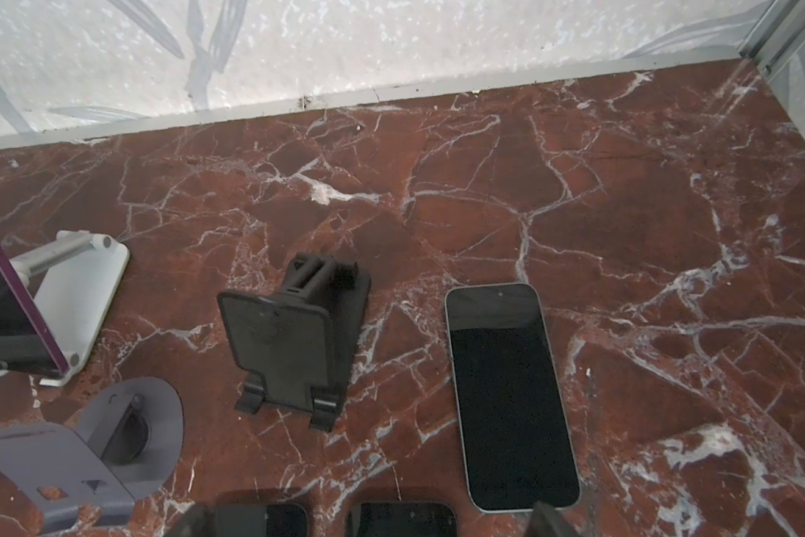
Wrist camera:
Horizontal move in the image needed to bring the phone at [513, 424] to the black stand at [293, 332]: left.
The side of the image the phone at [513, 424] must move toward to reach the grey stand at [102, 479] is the left.
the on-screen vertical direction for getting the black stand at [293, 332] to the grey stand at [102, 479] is down
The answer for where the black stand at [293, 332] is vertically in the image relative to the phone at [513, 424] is up.
